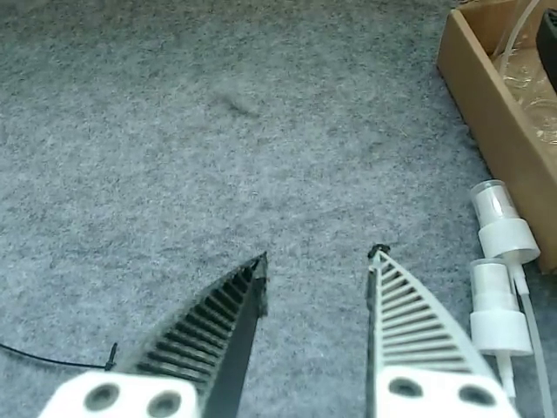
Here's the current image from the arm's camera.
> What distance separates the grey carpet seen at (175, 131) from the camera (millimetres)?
257 mm, roughly.
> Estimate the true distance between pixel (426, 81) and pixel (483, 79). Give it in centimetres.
Around 5.2 cm, point to point.
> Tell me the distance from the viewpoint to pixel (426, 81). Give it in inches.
10.1 in from the camera.
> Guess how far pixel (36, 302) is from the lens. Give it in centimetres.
Close to 21.1 cm.
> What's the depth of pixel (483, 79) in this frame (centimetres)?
I'd estimate 20.7 cm.
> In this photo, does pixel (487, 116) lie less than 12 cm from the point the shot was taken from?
No.
